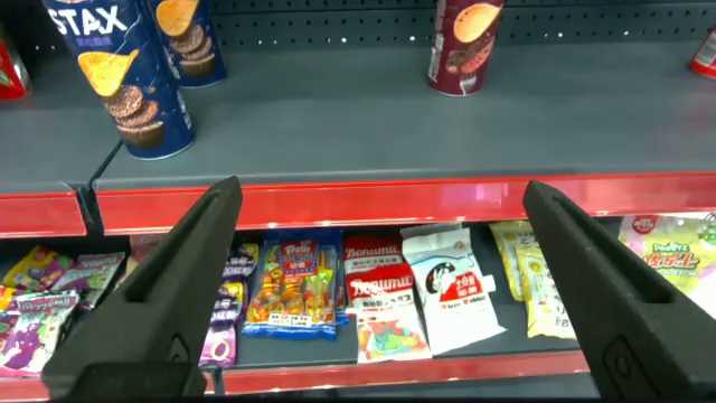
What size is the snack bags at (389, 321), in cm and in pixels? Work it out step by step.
True size ≈ 17.0 cm
Endpoints: (382, 265), (395, 359)
Size in the image = √((395 - 382)² + (359 - 265)²) = 95 px
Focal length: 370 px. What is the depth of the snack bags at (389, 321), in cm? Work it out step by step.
Depth = focal length · true size / size in the image = 370 · 17.0 / 95 = 66.2 cm
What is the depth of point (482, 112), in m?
0.406
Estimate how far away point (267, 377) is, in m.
0.624
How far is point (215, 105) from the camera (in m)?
0.425
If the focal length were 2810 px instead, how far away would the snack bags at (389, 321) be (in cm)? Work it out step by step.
Depth = focal length · true size / size in the image = 2810 · 17.0 / 95 = 502.8 cm
